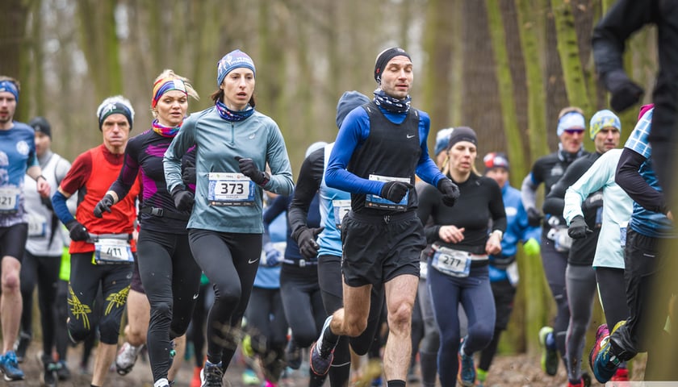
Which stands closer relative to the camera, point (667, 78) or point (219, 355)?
point (667, 78)

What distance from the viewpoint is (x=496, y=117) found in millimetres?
28937

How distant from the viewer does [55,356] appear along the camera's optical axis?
945 inches

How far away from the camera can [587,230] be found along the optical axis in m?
13.2

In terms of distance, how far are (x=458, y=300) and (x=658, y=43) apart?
6.85 meters

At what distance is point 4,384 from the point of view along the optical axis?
17.9m

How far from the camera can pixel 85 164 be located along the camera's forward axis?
16672 millimetres

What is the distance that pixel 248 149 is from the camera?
13.8 metres

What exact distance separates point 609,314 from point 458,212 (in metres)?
2.96

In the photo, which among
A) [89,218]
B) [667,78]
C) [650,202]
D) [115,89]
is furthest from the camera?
[115,89]

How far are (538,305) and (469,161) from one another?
900 centimetres

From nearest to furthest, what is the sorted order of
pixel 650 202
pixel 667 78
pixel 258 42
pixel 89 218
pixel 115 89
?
pixel 667 78 < pixel 650 202 < pixel 89 218 < pixel 115 89 < pixel 258 42

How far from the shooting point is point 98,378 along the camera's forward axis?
616 inches

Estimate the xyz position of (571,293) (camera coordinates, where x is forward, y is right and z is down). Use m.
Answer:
(16.73, 2.10, 0.90)

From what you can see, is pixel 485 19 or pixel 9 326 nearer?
pixel 9 326

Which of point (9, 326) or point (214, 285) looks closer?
point (214, 285)

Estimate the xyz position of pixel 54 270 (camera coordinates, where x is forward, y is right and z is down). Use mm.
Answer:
(20766, -3177, 861)

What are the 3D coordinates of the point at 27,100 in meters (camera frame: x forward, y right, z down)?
(28.62, -4.80, -1.44)

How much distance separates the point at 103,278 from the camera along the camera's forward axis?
16516mm

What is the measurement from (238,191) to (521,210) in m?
7.55

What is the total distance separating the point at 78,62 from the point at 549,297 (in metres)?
33.2

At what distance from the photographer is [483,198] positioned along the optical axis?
1664 centimetres

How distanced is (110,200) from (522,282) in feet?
43.8
